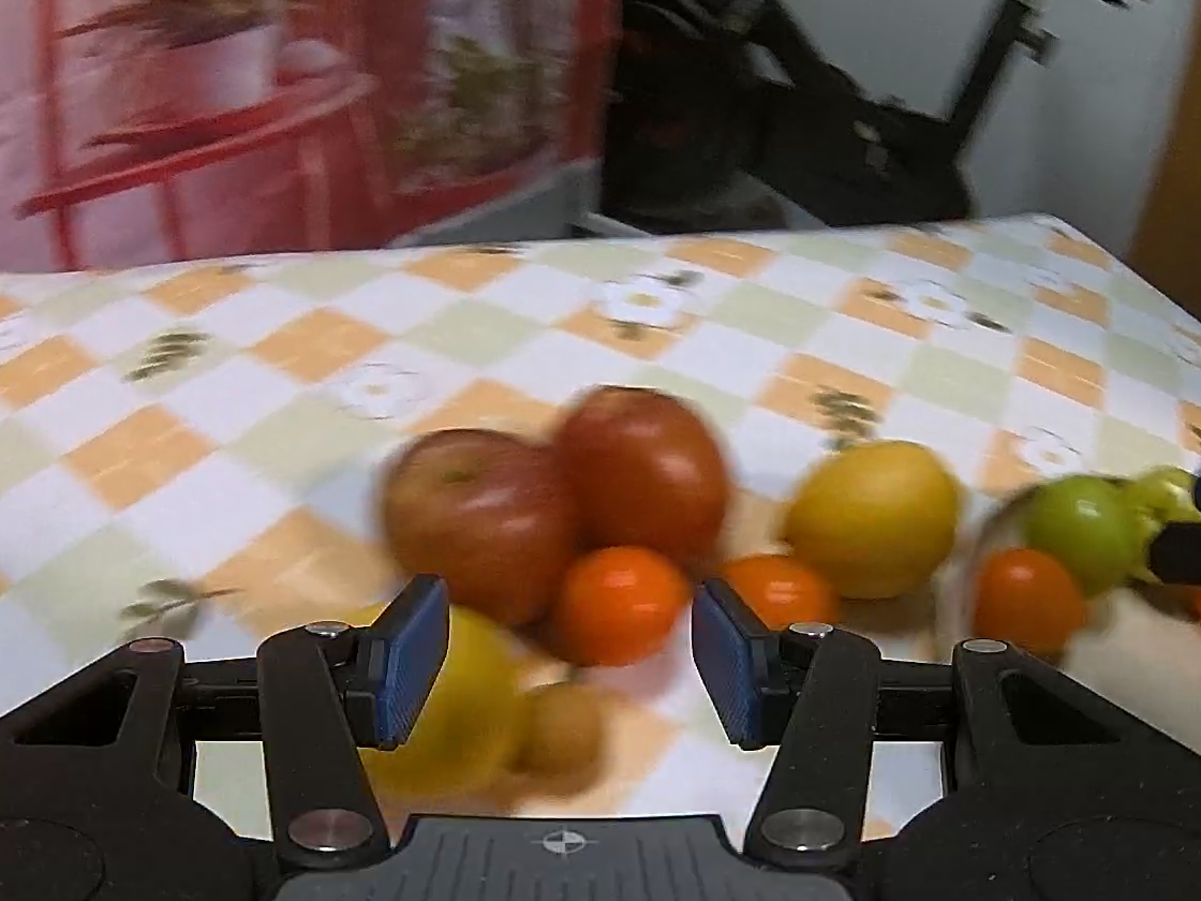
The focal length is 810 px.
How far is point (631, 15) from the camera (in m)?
1.30
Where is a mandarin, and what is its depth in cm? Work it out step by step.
Location: (621, 605)
Opposite edges: (586, 668), (648, 550)
Apparent span = sqrt((648 - 586)**2 + (668 - 550)**2) = 133 px
Actual span ~ 4.1 cm
Depth = focal length * actual span / apparent span = 810 * 4.1 / 133 = 25.0 cm
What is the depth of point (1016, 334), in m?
0.43
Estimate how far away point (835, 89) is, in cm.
102.3
